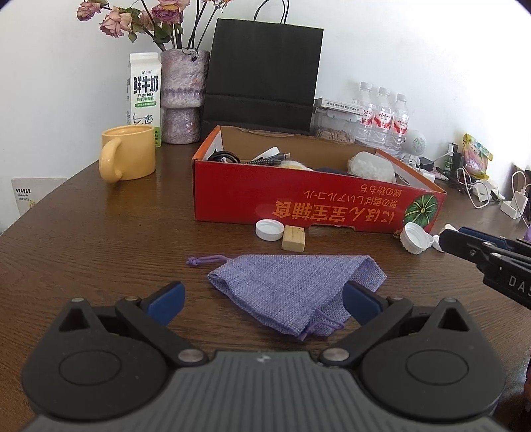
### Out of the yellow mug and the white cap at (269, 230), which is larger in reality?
The yellow mug

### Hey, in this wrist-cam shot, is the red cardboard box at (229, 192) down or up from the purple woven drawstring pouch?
Up

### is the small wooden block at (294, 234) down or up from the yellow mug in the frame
Down

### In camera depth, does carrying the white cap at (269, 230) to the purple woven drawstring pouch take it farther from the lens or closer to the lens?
Closer

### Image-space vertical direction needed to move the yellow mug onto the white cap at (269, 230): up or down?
Down

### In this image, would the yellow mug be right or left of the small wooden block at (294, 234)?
Left

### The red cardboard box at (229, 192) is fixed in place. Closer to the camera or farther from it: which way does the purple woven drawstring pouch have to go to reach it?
Farther

